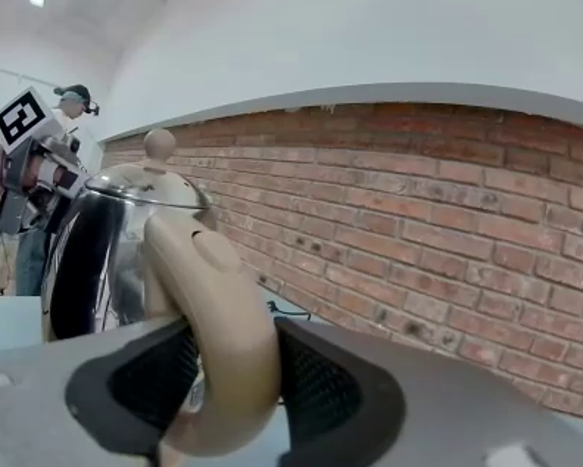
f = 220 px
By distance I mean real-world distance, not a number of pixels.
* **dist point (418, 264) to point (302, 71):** 24.7 in
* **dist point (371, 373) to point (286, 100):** 30.4 in
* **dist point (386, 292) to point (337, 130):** 19.3 in
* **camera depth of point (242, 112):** 32.3 in
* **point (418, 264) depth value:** 21.8 in
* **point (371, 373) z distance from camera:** 2.7 in
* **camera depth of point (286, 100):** 26.5 in
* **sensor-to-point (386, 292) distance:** 23.2 in
